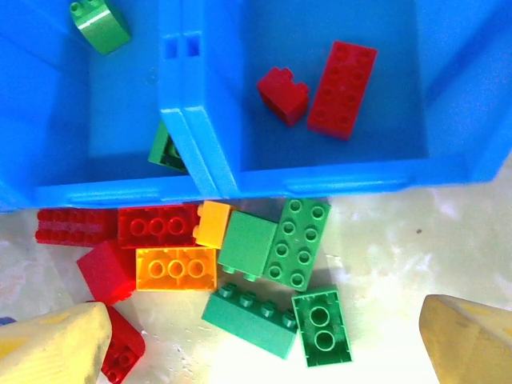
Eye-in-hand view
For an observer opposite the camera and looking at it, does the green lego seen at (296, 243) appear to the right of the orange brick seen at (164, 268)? no
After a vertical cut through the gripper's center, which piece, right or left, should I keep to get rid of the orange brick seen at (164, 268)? right
